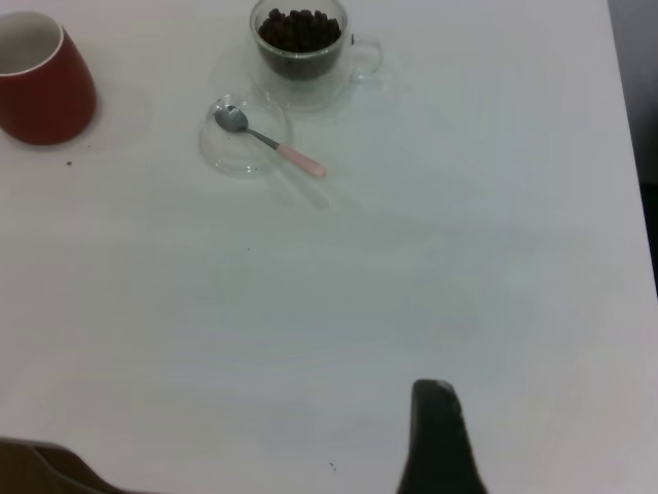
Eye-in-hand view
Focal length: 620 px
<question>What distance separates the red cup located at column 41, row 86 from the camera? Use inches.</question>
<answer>Depth: 20 in.</answer>
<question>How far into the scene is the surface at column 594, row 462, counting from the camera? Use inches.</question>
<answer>Approximately 17 in.</answer>
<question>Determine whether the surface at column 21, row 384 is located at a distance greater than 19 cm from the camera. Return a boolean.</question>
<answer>true</answer>
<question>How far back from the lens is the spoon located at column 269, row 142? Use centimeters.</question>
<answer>Approximately 56 cm.</answer>
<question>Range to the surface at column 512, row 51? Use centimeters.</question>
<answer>It's roughly 63 cm from the lens.</answer>
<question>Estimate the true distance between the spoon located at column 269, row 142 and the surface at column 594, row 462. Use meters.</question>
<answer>Around 0.36 m, point to point.</answer>
